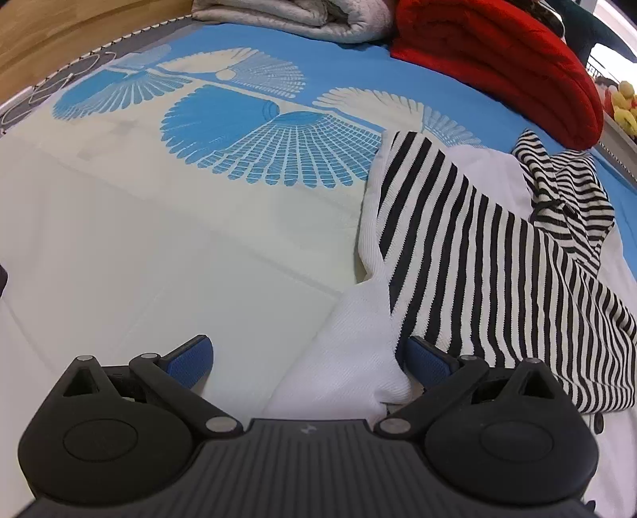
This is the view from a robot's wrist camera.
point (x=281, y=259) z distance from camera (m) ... 0.185
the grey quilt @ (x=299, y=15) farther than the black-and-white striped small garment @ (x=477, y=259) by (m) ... 0.294
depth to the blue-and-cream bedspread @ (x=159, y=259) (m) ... 0.173
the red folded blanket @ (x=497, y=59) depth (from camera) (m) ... 0.414
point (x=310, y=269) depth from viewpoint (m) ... 0.184
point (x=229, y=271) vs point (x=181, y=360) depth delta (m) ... 0.071
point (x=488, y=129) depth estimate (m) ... 0.378
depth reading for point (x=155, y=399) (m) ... 0.070
